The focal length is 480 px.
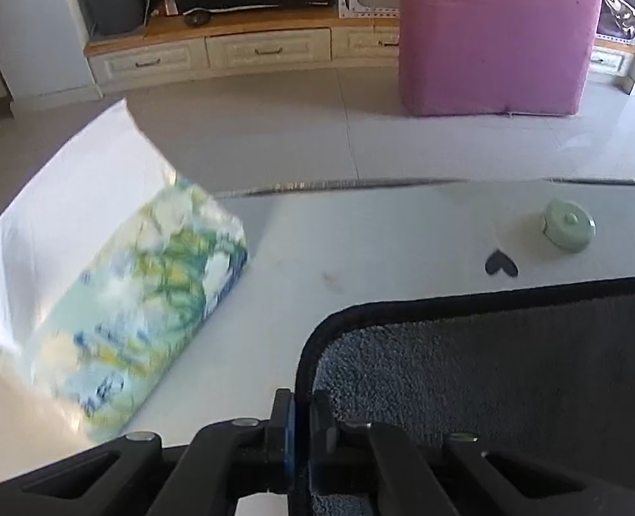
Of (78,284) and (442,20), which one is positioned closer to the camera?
(78,284)

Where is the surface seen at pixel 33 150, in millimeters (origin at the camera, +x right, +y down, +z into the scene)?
(-1132, -450, 1651)

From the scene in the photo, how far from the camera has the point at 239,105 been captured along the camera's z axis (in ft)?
5.659

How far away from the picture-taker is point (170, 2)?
5.497ft

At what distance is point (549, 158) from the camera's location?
61.66 inches

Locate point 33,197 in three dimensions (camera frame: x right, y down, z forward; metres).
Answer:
(-0.157, -0.036, 0.233)

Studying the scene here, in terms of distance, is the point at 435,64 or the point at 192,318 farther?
the point at 435,64

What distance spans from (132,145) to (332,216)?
17.2 cm

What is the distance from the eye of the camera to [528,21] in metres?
1.409

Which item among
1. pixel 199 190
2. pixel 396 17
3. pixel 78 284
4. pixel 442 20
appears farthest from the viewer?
pixel 396 17

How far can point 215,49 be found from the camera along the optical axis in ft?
5.670

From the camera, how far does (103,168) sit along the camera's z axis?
0.877 ft

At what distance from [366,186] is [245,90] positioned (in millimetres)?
1524

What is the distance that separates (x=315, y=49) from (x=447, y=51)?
21.23 inches

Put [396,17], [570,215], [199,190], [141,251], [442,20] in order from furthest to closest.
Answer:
[396,17]
[442,20]
[570,215]
[199,190]
[141,251]

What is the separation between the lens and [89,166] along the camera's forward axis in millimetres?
259

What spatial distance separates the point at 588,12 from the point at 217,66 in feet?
4.753

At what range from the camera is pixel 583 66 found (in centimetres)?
154.9

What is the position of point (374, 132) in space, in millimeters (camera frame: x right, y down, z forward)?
(196, -433, 1616)

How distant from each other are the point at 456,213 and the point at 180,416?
0.268 meters

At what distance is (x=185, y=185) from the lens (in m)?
0.308

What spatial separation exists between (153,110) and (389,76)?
0.944 metres

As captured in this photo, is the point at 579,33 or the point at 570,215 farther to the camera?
the point at 579,33
